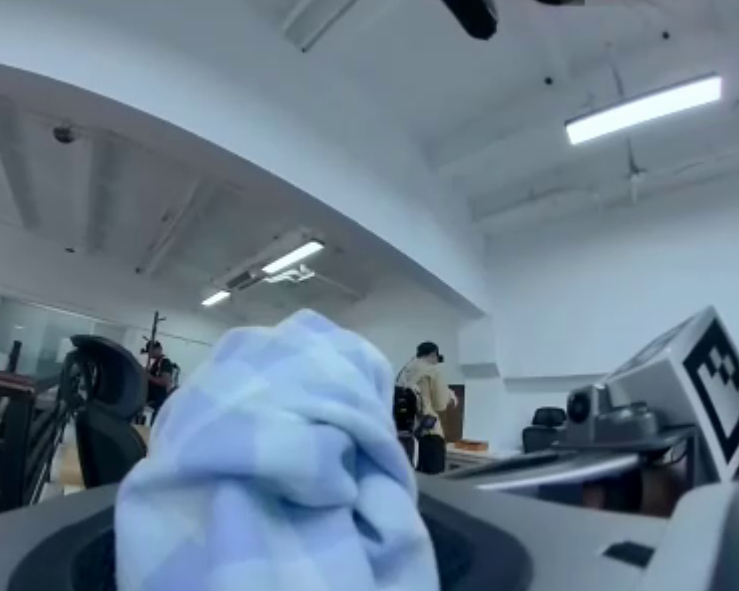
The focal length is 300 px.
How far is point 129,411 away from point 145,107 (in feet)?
4.093

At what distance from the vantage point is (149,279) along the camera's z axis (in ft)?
15.453

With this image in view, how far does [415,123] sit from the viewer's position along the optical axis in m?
2.645

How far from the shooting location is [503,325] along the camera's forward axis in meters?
3.371

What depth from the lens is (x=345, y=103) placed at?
81.50 inches

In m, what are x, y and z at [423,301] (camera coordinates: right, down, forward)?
(0.709, 0.074, 4.098)

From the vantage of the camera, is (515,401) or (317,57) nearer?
(317,57)

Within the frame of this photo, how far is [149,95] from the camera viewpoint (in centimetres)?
95.3

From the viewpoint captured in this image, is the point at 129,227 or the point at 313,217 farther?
the point at 129,227

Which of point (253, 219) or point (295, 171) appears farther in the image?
point (253, 219)

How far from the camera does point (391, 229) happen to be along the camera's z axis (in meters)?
2.121

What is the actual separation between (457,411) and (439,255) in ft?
5.925

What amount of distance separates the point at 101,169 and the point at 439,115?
3759 millimetres

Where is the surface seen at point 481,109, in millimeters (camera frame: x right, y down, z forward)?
(1018, -1571, 2485)

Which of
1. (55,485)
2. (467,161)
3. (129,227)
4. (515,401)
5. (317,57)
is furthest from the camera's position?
(129,227)

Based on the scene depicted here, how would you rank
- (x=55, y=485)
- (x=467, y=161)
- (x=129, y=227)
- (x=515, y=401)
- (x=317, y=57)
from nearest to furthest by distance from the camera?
1. (x=55, y=485)
2. (x=317, y=57)
3. (x=467, y=161)
4. (x=515, y=401)
5. (x=129, y=227)

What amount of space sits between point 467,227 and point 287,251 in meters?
2.121

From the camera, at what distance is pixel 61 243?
3.509m

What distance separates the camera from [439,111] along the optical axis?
8.271ft

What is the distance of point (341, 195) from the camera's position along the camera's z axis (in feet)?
5.812

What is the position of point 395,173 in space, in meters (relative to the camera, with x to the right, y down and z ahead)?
(0.226, -0.942, 2.363)

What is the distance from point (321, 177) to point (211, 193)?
7.235 ft

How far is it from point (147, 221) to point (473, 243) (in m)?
4.457
